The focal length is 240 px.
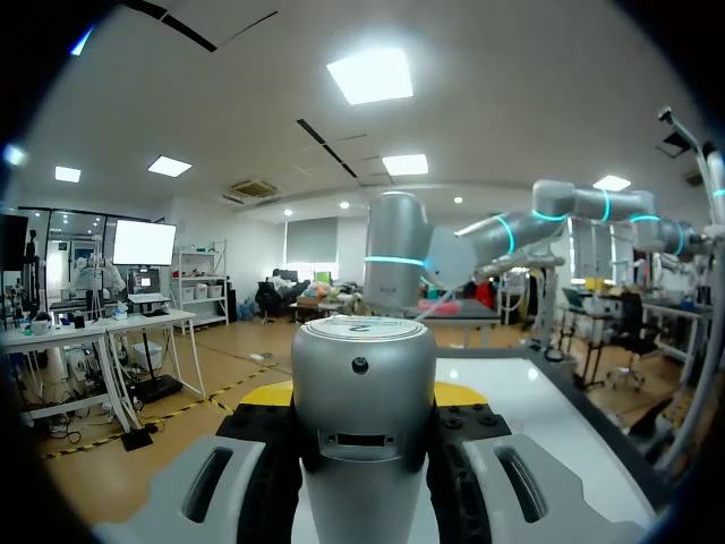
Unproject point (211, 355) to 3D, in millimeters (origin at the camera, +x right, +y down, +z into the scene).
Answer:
(-2002, 953, 2477)

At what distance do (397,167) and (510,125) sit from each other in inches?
69.18

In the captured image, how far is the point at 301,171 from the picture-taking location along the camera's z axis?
10.899ft

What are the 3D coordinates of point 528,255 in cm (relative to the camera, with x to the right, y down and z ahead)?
(127.1, -19.8, 159.5)

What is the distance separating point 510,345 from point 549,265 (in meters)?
1.606

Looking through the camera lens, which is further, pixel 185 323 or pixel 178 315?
pixel 185 323

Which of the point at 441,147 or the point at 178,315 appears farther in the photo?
the point at 441,147

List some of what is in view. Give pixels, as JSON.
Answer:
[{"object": "probe", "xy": [363, 380]}]

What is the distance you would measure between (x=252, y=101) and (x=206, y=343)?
3.176 meters

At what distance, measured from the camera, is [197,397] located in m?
1.484

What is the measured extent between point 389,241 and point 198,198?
16.603ft

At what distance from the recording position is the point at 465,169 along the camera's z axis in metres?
3.189

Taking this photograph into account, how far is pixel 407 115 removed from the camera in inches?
78.17

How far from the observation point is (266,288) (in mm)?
5068

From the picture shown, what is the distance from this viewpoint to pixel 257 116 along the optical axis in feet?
5.864

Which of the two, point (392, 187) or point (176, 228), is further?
point (392, 187)

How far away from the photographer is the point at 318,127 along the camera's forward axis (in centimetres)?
218.5

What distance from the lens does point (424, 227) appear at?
39.6cm
